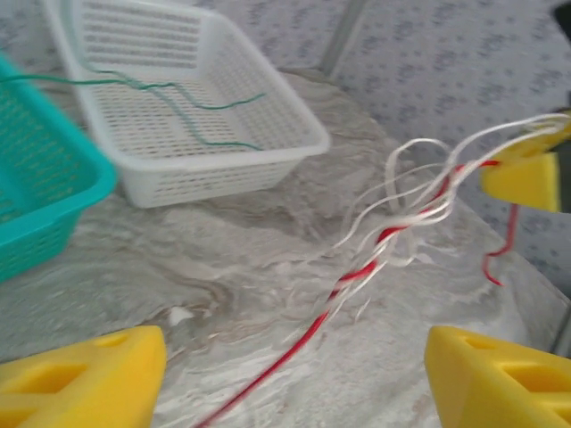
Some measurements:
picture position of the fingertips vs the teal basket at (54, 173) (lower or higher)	lower
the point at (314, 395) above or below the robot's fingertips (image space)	below
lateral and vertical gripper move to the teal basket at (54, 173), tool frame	21.3 centimeters to the left and 2.8 centimeters down
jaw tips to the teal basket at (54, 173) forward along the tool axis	22.3 centimeters
